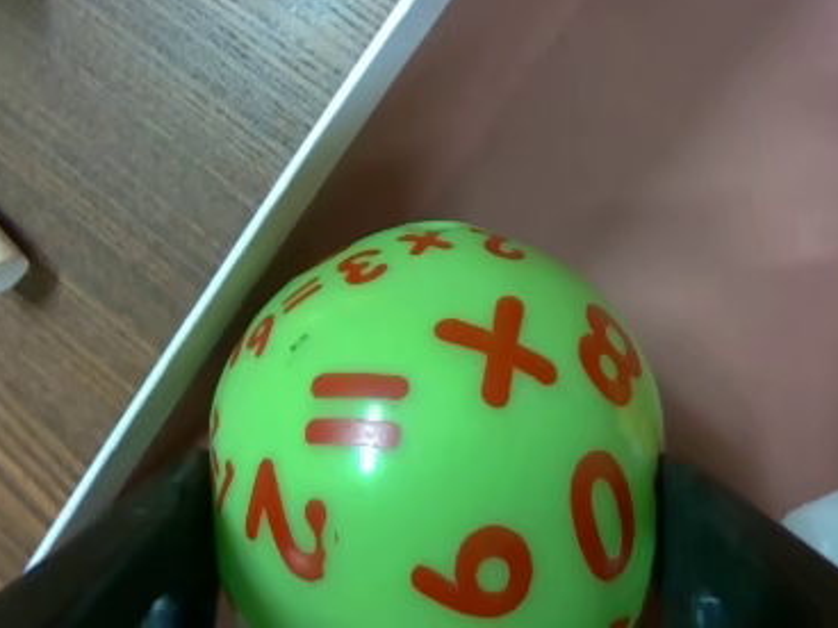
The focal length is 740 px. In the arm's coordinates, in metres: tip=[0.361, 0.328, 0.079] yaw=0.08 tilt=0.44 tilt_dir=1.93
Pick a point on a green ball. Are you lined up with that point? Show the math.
Green ball: pixel (438, 410)
Going straight down, the gripper lands at: (451, 486)
Gap right in the picture: about 0.001 m
Gap up in the picture: about 0.015 m
Picture right, in the arm's axes = (cos(yaw), sin(yaw)) = (cos(0.08), sin(0.08)) = (0.997, 0.080)
Picture up, in the arm's axes = (-sin(yaw), cos(yaw)) = (-0.080, 0.997)
Move = gap right * picture right + gap up * picture up = 0.001 * (0.997, 0.080) + 0.015 * (-0.080, 0.997) = (0.000, 0.015) m
Goal = tip + move = (0.361, 0.328) + (0.000, 0.015) = (0.361, 0.343) m
Length of the move = sqrt(0.000^2 + 0.015^2) = 0.015 m
Lined up (within 0.02 m)? 0.015 < 0.02, so yes
